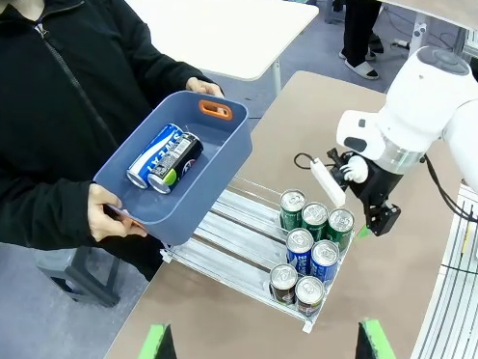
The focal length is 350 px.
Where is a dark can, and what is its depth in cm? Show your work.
Pixel: (178, 160)
Endpoints: (155, 188), (197, 137)
Span in pixels = sqrt((197 - 155)**2 + (188 - 137)**2) = 66 px
Real span ~ 12.1 cm
Distance = focal length * real span / span in pixels = 350 * 12.1 / 66 = 64.2 cm
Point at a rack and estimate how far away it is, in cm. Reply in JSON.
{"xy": [238, 242], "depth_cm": 79.9}
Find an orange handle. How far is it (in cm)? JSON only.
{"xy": [210, 107], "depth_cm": 64.5}
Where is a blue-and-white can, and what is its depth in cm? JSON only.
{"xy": [163, 143], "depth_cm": 61.4}
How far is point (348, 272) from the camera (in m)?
0.749
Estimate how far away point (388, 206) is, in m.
0.538
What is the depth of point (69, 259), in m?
1.354
